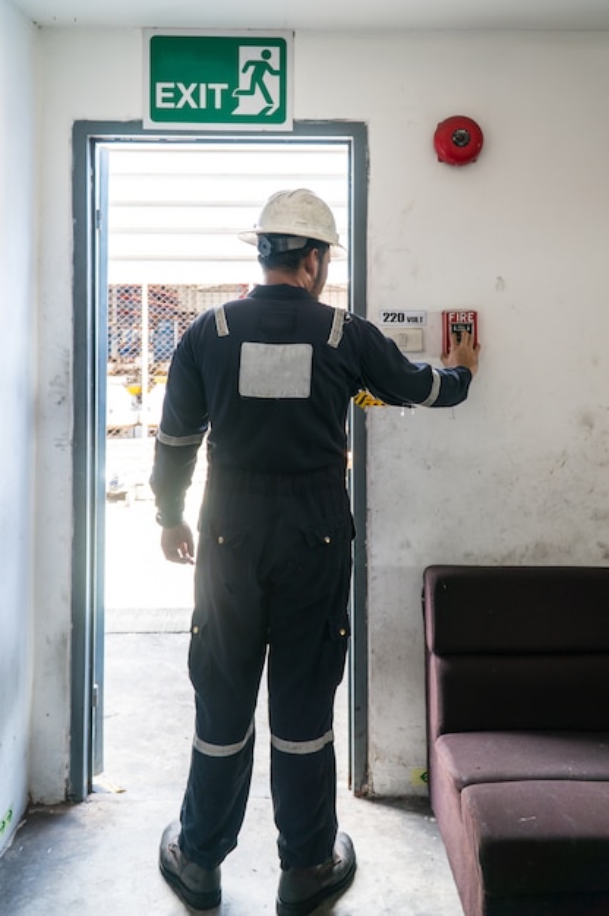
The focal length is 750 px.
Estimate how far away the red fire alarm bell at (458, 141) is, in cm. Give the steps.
Edge pixels: (458, 115), (458, 166)
Physical size: about 16.5 cm
Size in pixels = 166 - 115 = 51 px
Distance = focal length * physical size / size in pixels = 750 * 16.5 / 51 = 242.6 cm
